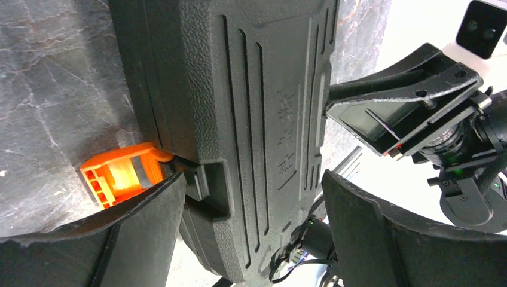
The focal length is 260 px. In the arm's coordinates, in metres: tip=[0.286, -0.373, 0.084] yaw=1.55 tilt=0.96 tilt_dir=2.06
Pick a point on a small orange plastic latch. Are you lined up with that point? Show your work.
Small orange plastic latch: pixel (108, 170)
Going straight down, the gripper lands at: (243, 171)
Gap right in the picture ~ -0.052 m
Gap up in the picture ~ 0.004 m
Picture right, in the arm's axes = (cos(yaw), sin(yaw)) = (cos(1.55), sin(1.55)) = (0.021, 1.000)
Picture up, in the arm's axes = (-sin(yaw), cos(yaw)) = (-1.000, 0.021)
Move = gap right * picture right + gap up * picture up = -0.052 * (0.021, 1.000) + 0.004 * (-1.000, 0.021) = (-0.005, -0.052) m
Target = tip + move = (0.286, -0.373) + (-0.005, -0.052) = (0.281, -0.425) m
Length of the move = sqrt((-0.005)**2 + (-0.052)**2) = 0.052 m
Lined up (within 0.02 m)? 0.052 >= 0.02, so no
